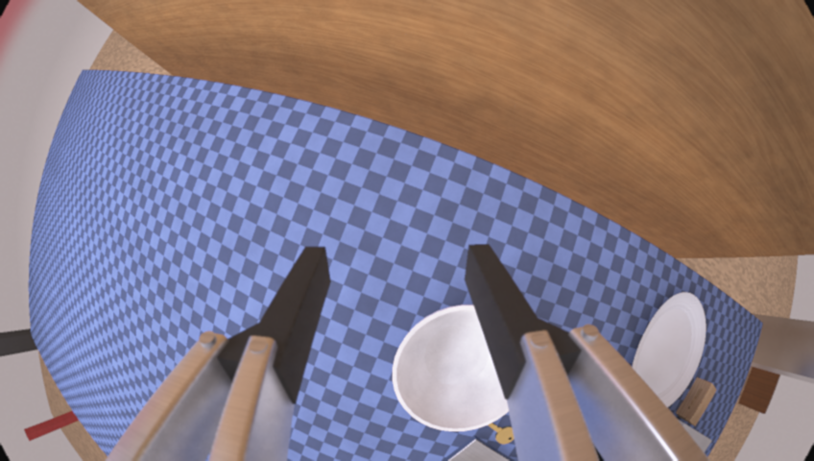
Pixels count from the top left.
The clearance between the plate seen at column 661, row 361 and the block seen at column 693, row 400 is 4.4 cm.
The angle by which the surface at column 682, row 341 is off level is 0°.
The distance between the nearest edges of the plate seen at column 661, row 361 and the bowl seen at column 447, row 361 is 15.4 cm.
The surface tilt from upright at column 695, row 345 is 60°.
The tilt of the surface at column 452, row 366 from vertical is 90°.
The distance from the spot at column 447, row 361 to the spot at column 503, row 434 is 11.3 cm.
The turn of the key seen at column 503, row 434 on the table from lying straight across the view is 45°.
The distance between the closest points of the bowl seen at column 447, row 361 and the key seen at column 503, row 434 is 3.4 cm.
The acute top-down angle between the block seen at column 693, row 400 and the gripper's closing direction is 51°.
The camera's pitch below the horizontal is 85°.
